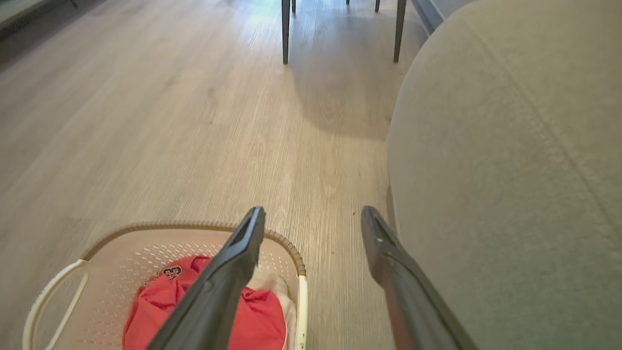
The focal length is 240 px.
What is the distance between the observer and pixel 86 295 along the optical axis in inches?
11.72

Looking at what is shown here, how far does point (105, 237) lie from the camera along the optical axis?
12.23 inches

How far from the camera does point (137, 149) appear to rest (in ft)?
2.068

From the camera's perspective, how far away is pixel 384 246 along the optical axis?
86 millimetres

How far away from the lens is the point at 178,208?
20.04 inches

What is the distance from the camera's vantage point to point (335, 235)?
1.498 feet

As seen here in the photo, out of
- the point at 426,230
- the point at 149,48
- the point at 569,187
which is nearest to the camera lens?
the point at 569,187

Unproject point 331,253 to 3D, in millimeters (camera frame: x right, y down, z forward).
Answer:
(38, 147, 436)

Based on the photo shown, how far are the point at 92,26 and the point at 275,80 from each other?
1.203m

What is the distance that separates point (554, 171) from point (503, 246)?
0.189ft

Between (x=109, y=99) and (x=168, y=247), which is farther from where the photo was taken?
(x=109, y=99)

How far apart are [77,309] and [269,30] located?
1.086 metres

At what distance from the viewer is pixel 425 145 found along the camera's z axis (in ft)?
0.893

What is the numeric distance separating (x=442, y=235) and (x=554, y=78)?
0.488ft

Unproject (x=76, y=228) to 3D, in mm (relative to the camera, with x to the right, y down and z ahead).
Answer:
(-498, 118, 495)

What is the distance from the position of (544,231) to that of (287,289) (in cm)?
30.3

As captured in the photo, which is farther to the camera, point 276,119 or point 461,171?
point 276,119

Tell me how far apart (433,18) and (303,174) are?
81.8 cm

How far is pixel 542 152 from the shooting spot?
15.5 centimetres

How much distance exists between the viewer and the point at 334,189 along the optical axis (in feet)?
1.698

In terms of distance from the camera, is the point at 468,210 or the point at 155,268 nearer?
the point at 468,210

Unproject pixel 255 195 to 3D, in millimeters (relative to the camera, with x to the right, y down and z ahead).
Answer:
(-118, 48, 521)

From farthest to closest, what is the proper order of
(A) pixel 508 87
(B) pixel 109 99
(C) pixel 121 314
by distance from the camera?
(B) pixel 109 99 > (C) pixel 121 314 > (A) pixel 508 87
